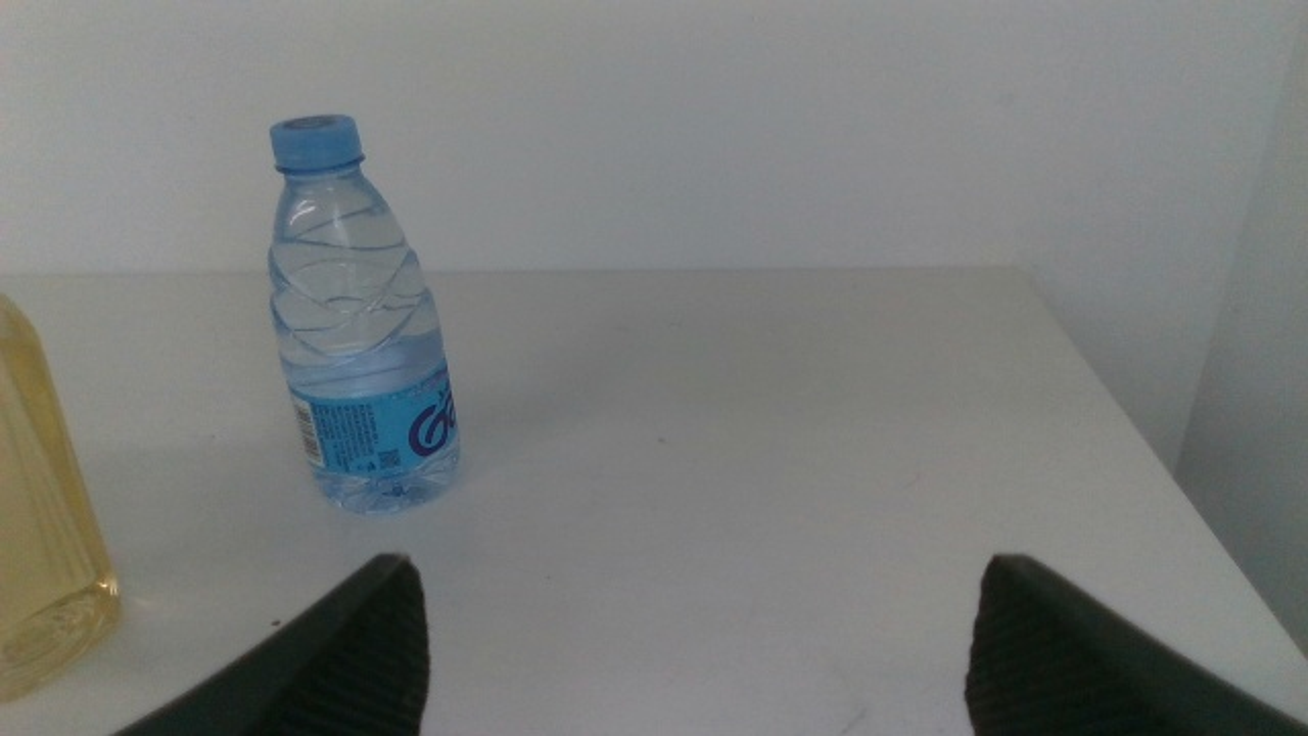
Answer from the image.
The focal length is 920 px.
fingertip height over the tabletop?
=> The tips are 15.9 centimetres up.
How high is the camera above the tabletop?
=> It's 24.2 centimetres up.
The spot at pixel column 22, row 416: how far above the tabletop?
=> It's 9.1 centimetres up.
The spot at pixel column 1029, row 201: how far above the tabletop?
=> It's 4.5 centimetres up.
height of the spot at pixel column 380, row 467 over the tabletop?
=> Its height is 2.6 centimetres.
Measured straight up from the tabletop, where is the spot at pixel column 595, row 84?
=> It's 12.7 centimetres up.
